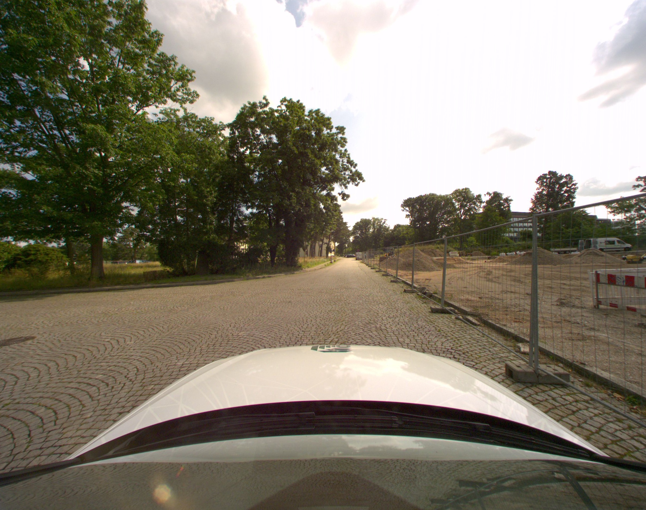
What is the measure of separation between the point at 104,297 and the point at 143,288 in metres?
3.83

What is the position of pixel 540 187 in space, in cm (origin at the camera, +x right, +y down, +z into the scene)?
(6211, -1906, 7031)

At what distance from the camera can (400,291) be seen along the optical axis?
9.77 metres

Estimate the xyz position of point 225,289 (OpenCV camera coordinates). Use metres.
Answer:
(-5.38, 1.86, 12.72)

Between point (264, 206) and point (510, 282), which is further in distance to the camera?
point (264, 206)

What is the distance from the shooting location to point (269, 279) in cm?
1773

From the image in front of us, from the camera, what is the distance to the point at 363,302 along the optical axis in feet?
25.8

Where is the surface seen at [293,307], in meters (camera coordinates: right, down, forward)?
(-1.02, 1.59, 7.20)

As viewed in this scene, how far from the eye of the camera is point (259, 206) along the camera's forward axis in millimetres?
24954

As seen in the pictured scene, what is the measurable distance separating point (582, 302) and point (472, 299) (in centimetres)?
282

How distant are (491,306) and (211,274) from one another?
2238cm

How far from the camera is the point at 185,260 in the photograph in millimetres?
20778

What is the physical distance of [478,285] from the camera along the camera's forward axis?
12.4 m

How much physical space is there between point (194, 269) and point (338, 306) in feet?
62.3

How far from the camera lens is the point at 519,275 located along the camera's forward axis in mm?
17179

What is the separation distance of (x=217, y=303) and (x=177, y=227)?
1568 centimetres

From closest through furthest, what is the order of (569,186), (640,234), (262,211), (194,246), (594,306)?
(594,306) < (194,246) < (262,211) < (640,234) < (569,186)

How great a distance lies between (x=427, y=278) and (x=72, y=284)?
78.2ft

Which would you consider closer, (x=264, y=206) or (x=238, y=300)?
(x=238, y=300)

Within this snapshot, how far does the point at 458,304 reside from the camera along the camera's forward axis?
7.94 m

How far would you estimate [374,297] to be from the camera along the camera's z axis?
8.58 metres

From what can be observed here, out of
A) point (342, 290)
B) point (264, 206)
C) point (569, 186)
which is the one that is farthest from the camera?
point (569, 186)

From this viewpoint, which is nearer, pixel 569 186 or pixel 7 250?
pixel 7 250
